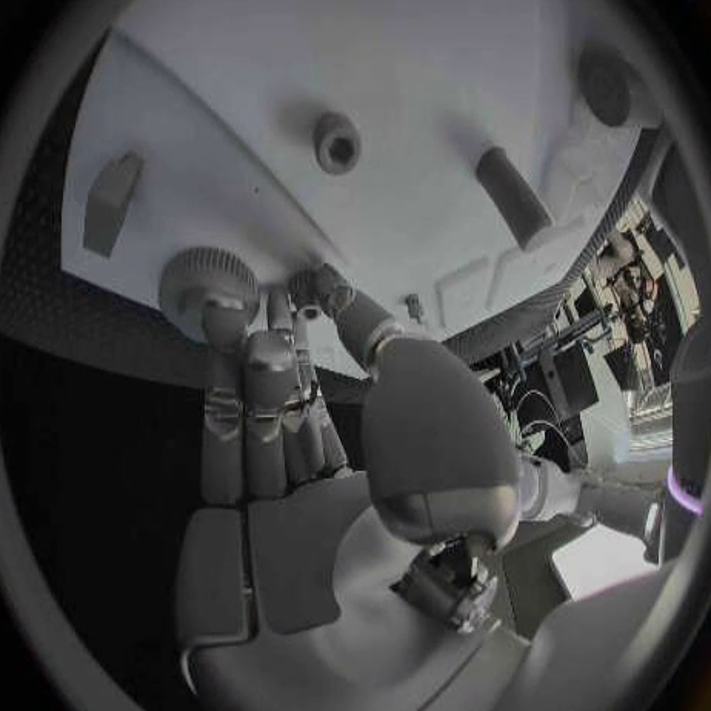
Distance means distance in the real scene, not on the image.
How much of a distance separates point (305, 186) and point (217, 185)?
37 millimetres

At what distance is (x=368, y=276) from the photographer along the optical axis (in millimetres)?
138

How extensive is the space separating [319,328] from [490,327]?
0.329 meters

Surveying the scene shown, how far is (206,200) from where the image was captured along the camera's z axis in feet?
0.210

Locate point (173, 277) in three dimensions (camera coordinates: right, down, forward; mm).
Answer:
(-94, -32, 79)

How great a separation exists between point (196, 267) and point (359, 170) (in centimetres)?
8.2

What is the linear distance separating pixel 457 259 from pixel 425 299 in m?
0.049

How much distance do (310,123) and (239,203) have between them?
44 millimetres

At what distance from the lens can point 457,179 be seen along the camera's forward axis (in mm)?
74

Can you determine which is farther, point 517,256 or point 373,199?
point 517,256

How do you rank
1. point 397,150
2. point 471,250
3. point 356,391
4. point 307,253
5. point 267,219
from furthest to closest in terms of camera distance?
1. point 356,391
2. point 471,250
3. point 307,253
4. point 267,219
5. point 397,150

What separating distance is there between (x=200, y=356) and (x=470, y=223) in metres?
0.232

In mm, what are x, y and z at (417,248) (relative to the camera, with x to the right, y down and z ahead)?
(37, -51, 114)

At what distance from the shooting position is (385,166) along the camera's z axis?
66 millimetres

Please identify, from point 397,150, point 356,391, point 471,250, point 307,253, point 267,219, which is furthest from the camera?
point 356,391

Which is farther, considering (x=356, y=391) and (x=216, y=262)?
(x=356, y=391)

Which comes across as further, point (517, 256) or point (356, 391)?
point (356, 391)

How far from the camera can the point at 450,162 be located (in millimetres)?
67

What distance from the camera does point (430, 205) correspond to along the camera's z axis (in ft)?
0.284

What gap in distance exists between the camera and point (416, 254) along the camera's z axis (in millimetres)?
120

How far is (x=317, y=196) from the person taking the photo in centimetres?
7.0

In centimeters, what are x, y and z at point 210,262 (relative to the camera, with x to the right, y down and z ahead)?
(-7.1, -3.6, 8.2)

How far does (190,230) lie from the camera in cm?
7.1
